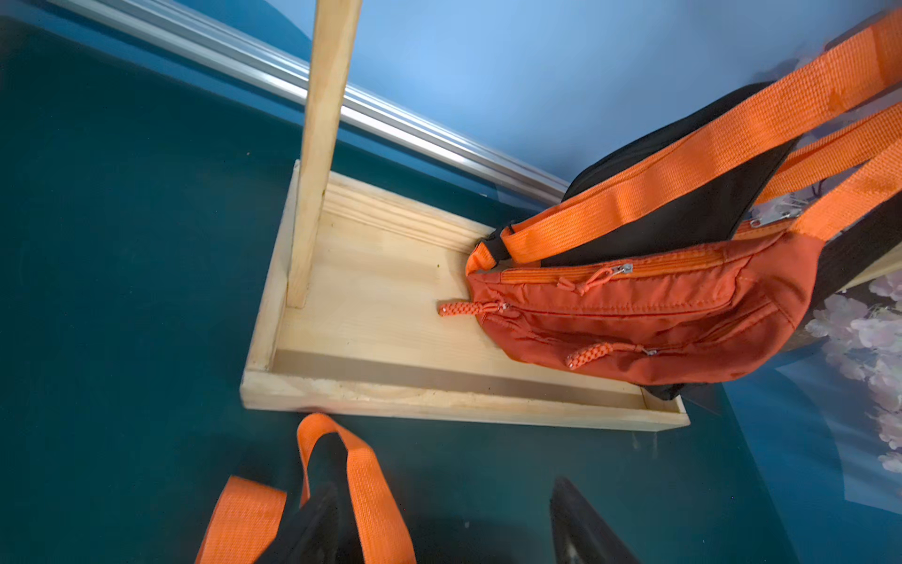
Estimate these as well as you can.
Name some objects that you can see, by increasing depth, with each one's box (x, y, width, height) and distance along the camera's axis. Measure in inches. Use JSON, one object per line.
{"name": "orange strap", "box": [195, 476, 91, 88], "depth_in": 7.5}
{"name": "orange strap", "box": [297, 414, 118, 150], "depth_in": 8.6}
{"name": "orange waist bag", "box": [439, 10, 463, 375], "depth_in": 10.6}
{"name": "orange strap", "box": [565, 343, 92, 27], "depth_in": 12.4}
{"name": "orange strap", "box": [501, 9, 401, 254], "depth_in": 12.6}
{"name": "wooden rack", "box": [241, 0, 448, 431], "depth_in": 12.6}
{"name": "orange strap", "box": [438, 301, 67, 16], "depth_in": 14.7}
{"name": "orange strap", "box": [465, 242, 31, 33], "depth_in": 15.8}

